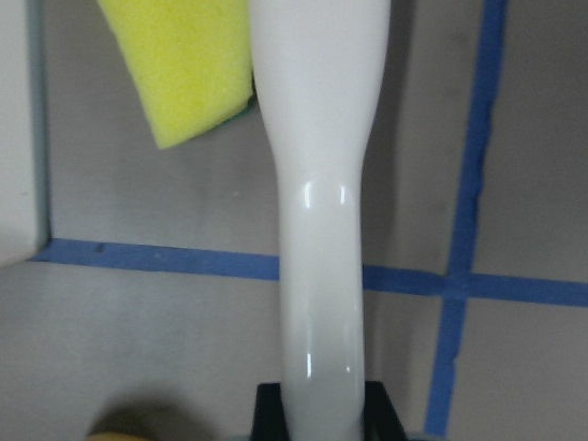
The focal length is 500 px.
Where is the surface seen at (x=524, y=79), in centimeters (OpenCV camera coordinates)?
(8.4, -5.1, 18.5)

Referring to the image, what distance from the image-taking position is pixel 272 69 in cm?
13.8

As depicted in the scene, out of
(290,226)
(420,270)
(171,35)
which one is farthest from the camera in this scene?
(420,270)

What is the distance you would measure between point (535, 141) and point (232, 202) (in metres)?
0.116

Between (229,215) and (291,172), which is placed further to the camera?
(229,215)

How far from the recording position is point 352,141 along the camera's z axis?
0.456 feet

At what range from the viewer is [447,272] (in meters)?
0.195

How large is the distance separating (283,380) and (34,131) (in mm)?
127

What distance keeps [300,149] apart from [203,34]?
65 millimetres

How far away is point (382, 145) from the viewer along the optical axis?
7.37 inches

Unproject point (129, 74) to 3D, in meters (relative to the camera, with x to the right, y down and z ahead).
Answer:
(-0.060, -0.053, 0.180)

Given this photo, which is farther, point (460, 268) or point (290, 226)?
point (460, 268)

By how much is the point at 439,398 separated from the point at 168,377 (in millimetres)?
110

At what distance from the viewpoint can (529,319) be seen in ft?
0.652

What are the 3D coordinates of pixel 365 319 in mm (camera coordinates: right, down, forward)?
(28, 39, 196)

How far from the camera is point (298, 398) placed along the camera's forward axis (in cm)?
13.3

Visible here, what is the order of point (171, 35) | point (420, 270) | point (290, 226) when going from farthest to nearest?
point (420, 270) → point (171, 35) → point (290, 226)

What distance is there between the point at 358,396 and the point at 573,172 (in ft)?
0.406

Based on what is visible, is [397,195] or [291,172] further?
[397,195]

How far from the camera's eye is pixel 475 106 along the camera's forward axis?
186 mm

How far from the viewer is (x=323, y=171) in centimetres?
13.6

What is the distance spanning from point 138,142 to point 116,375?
3.66 inches

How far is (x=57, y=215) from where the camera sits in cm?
18.7
